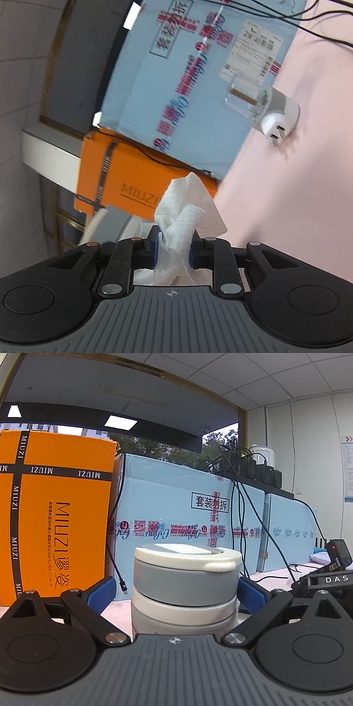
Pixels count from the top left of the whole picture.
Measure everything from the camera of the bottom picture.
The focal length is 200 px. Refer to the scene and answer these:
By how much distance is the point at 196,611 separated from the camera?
0.344ft

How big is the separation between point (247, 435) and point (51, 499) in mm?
3384

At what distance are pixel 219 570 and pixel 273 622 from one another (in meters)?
0.04

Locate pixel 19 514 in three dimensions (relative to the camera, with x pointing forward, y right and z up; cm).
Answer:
(25.1, -24.9, 2.5)

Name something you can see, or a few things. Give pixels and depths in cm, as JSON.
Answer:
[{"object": "upright grey-and-white cylindrical container", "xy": [185, 586], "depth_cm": 10.5}]

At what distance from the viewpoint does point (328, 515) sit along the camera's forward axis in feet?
6.34

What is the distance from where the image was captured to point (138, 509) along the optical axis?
39.6cm

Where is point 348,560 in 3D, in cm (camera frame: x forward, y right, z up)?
(40.7, 47.8, -8.4)

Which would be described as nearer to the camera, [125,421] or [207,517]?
[207,517]

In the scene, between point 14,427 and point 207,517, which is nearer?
point 207,517

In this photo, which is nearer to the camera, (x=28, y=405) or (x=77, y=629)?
(x=77, y=629)

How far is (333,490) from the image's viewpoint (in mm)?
1873

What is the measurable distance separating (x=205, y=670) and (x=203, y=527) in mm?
463

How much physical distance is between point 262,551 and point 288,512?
0.23 metres

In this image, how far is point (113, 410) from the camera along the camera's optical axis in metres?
3.26

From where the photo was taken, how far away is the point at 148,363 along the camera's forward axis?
192.2 centimetres

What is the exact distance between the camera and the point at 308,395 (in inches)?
75.57

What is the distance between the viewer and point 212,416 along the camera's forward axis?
10.791 ft
